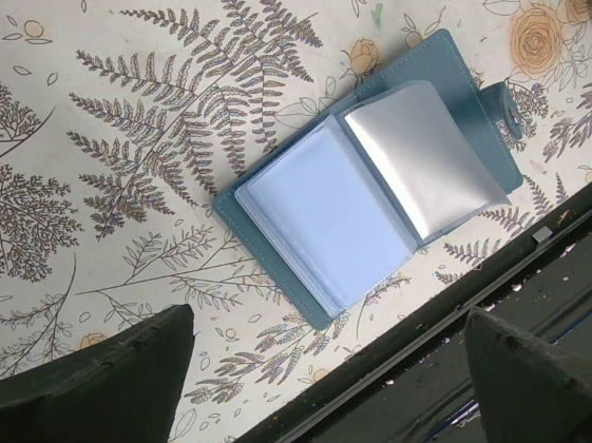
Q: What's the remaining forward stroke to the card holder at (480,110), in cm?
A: 14.5 centimetres.
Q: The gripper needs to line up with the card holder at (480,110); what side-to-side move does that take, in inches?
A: 3.3 inches right.
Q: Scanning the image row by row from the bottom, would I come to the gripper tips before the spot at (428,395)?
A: No.
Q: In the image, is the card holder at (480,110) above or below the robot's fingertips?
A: Above.
